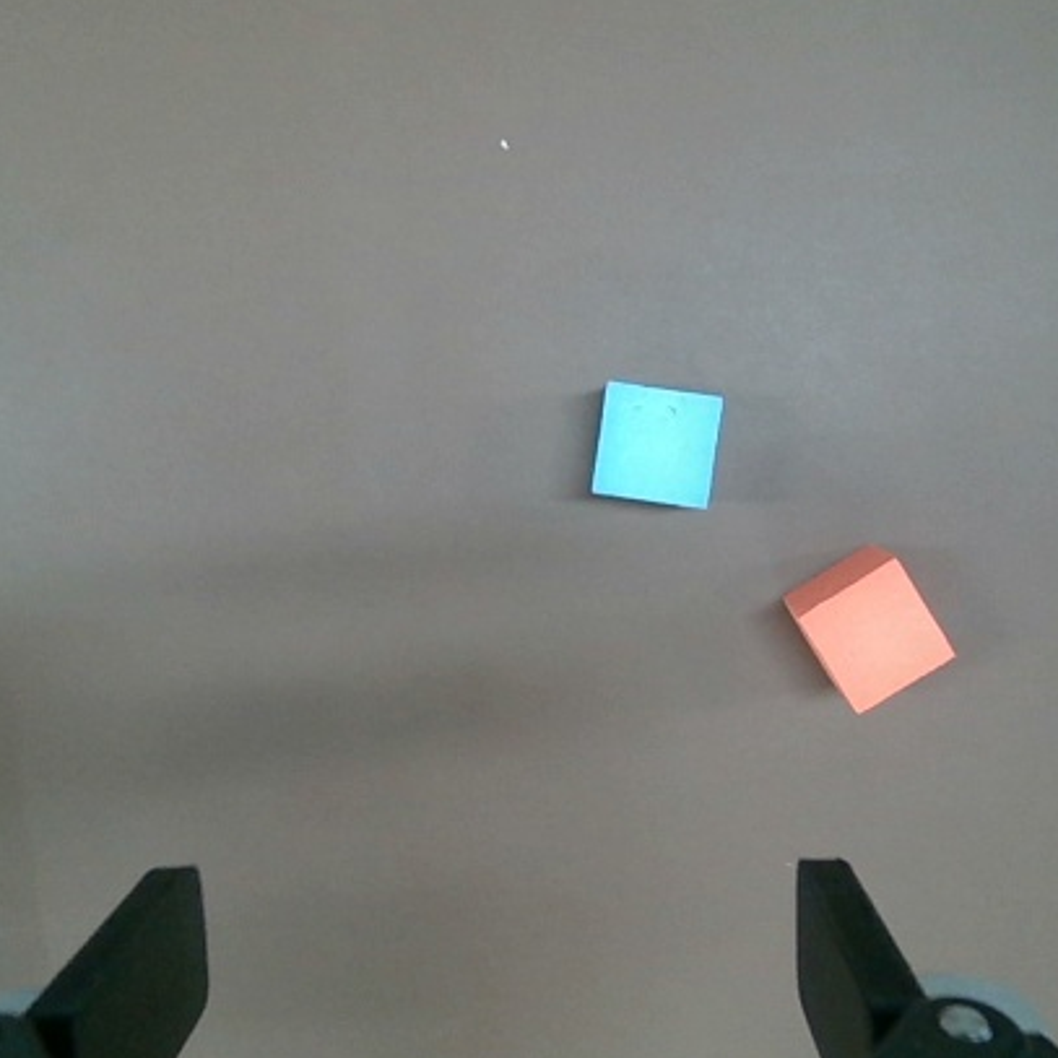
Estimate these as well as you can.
Answer right or left: where is the orange cube at [864, 619] relative to the light blue block at [656, 445] in the photo?
right

With the gripper fingers opening to 1 inch, is the orange cube at [864, 619] narrow enough to fit between them? Return a boolean.
false

Compared with 4 inches, is the light blue block at [656, 445] narrower? Return a boolean.
true

To land on the orange cube at [864, 619], should the light blue block at [656, 445] move up or down on screen?
down

